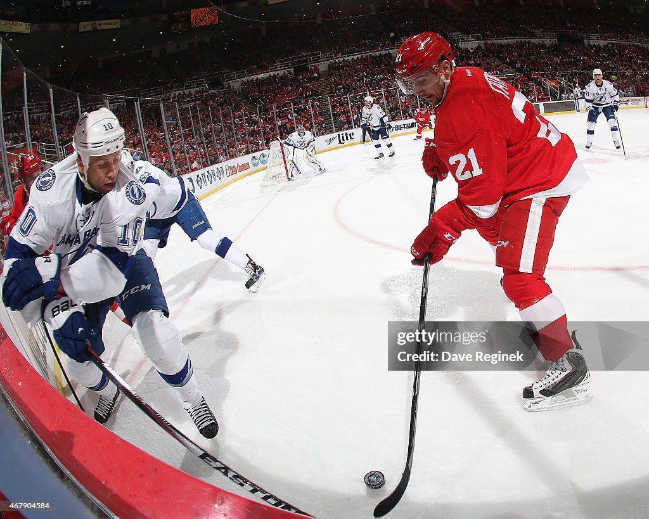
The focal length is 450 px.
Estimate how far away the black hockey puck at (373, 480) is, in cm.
158.3
